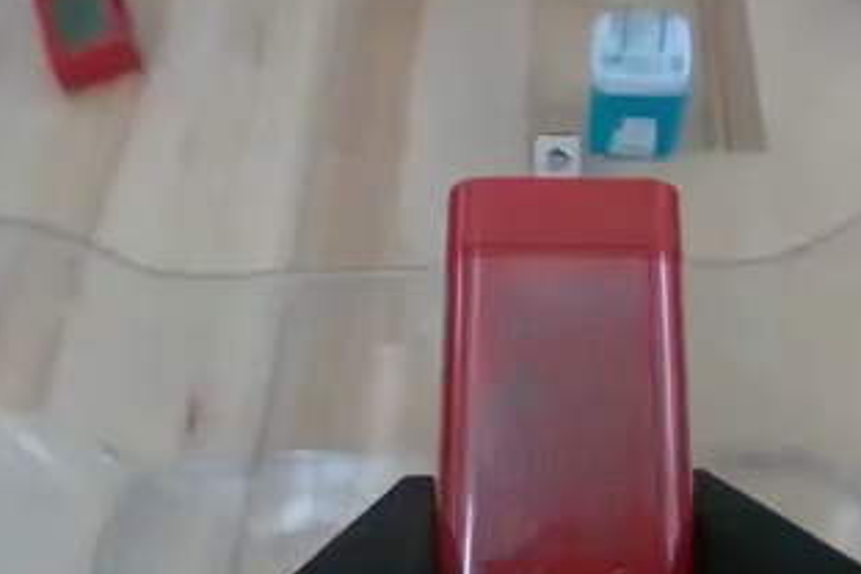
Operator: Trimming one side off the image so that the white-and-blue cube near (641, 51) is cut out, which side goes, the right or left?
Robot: right
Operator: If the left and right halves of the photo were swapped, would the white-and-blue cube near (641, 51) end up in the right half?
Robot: no
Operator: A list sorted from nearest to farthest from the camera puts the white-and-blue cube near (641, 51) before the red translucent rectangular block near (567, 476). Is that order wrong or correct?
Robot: wrong
